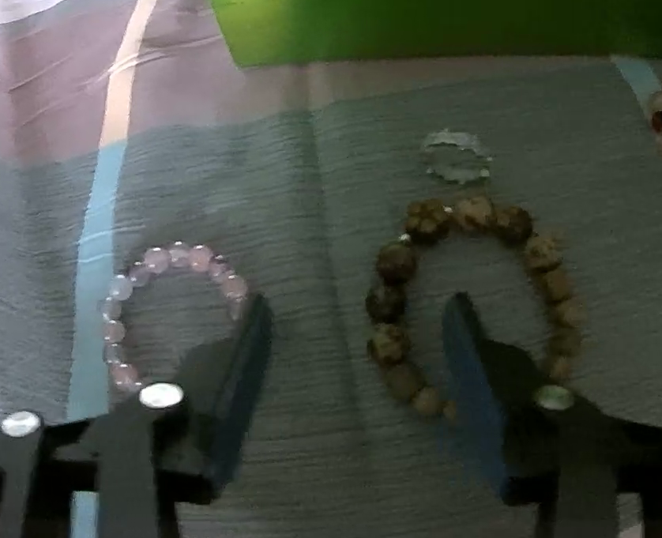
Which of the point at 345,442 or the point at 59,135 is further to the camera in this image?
the point at 59,135

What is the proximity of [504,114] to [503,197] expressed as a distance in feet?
0.109

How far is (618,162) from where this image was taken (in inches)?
5.53

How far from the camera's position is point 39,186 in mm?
171

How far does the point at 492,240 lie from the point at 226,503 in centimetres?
10.7

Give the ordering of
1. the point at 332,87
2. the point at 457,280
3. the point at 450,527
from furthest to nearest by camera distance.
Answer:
the point at 332,87, the point at 457,280, the point at 450,527

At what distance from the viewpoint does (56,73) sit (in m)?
0.197

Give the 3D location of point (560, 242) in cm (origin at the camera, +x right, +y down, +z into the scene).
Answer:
(6.9, -0.6, 13.5)

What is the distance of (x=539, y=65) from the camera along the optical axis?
159 mm

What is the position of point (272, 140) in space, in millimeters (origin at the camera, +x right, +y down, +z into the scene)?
(-20, -44, 162)

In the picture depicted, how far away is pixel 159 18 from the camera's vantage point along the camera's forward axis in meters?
0.197

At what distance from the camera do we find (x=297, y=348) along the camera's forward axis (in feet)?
0.443

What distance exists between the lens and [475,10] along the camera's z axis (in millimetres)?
142

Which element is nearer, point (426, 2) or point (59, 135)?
point (426, 2)

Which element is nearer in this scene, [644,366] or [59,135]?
[644,366]

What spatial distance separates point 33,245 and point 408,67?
0.158 metres

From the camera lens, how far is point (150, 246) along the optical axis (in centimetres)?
15.3

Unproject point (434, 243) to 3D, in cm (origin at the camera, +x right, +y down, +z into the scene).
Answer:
(3.0, -0.7, 14.0)

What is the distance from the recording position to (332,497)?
0.389 ft

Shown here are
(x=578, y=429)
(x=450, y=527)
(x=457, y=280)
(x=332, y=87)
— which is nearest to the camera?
(x=578, y=429)

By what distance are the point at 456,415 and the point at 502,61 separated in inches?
4.99

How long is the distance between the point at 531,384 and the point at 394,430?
0.050m

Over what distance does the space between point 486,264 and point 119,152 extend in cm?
13.7
